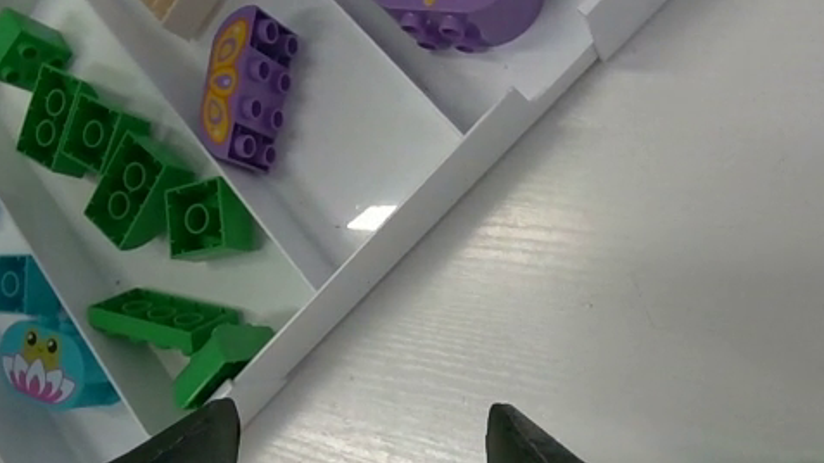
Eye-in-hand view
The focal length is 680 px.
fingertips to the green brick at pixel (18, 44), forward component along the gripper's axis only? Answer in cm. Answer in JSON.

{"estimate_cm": 24.7}

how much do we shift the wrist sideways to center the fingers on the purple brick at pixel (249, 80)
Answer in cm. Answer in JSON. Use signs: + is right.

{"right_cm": -5.1}

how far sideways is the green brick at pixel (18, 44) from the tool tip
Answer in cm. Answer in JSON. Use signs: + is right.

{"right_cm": -18.1}

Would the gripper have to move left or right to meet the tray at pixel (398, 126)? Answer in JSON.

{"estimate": "right"}

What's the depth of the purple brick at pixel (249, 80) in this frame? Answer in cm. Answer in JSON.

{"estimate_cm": 28.0}

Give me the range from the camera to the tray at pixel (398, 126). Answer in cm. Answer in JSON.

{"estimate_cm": 28.2}

